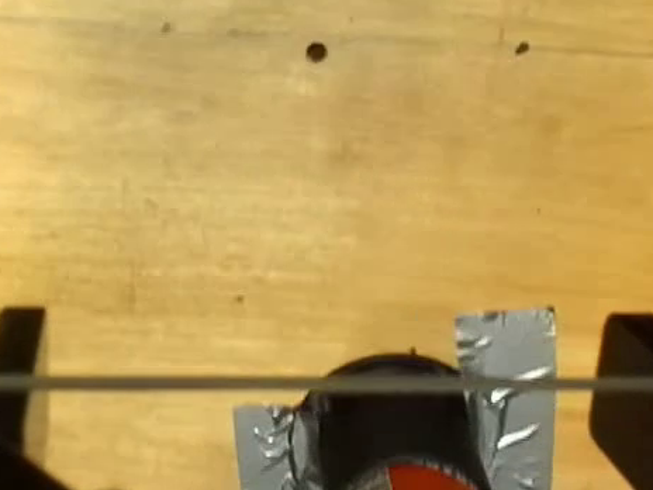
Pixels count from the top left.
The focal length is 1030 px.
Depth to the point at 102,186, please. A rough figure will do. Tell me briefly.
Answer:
Approximately 495 millimeters.
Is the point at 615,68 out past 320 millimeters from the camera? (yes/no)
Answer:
yes
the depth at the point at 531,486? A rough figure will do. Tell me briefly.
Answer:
The depth is 585 millimeters.
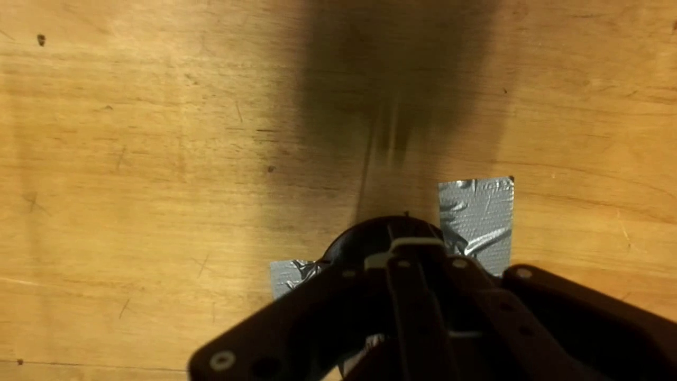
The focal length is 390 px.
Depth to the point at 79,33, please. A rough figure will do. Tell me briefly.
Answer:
Approximately 214 millimeters.
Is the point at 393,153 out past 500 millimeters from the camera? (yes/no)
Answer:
no
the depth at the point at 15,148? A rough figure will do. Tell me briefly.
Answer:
The depth is 234 millimeters.
